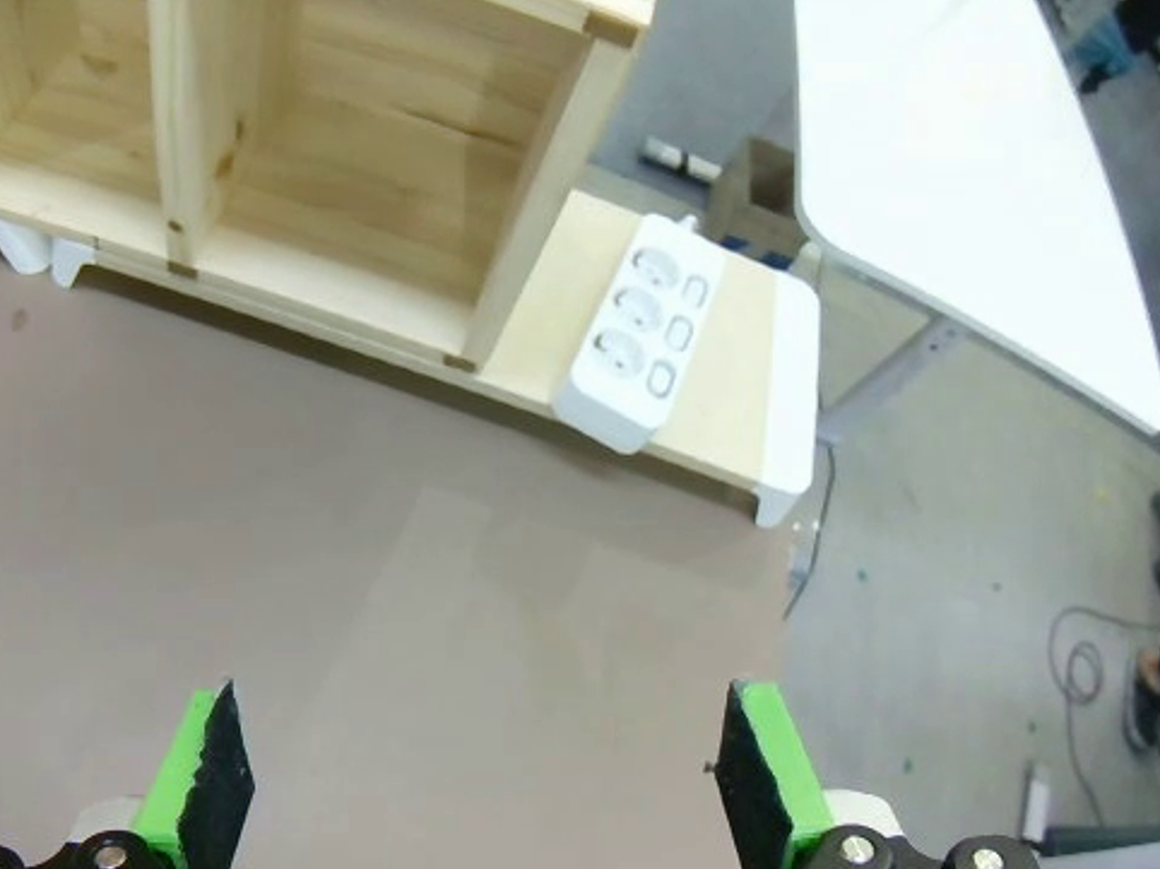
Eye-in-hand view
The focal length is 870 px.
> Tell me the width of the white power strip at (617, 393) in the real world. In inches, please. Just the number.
2.7
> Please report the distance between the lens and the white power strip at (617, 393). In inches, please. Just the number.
20.9
